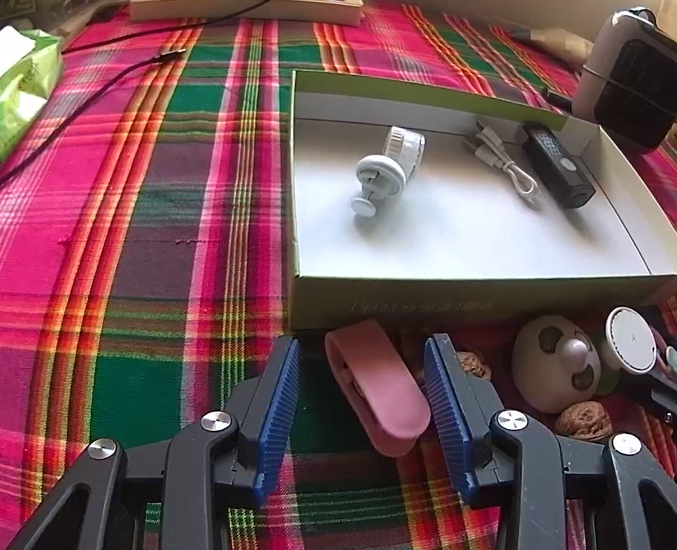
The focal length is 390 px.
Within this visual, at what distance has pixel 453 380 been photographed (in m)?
0.094

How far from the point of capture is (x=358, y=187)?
0.667ft

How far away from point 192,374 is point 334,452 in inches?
2.31

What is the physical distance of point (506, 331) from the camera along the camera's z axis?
0.167 m

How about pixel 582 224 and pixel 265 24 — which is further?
pixel 265 24

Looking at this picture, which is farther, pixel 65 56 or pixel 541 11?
pixel 541 11

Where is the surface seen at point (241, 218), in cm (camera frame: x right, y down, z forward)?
(-4.6, -2.7, 18.2)

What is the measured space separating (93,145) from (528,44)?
55.9 centimetres

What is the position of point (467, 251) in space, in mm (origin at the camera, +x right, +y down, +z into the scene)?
(65, -12, 190)

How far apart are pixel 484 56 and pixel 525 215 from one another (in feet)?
0.896

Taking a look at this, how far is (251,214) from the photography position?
18.4cm

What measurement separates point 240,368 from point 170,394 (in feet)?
0.094

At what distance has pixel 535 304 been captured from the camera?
0.154 metres

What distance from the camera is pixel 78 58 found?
0.831 ft

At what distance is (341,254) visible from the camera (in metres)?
0.177

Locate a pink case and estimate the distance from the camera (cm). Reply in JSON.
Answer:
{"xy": [377, 396], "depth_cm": 12.2}

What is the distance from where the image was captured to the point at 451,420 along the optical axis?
85mm

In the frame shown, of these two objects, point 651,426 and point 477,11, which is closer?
point 651,426
